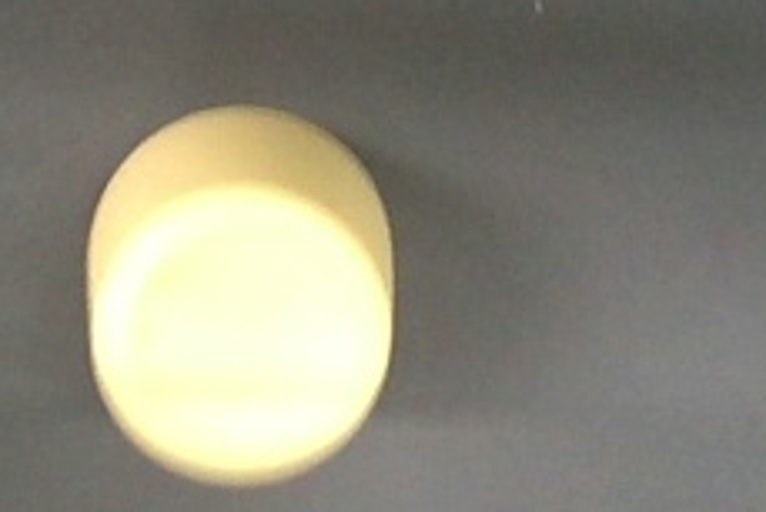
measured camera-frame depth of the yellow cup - 23.9 cm.
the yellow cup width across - 5.9 cm.
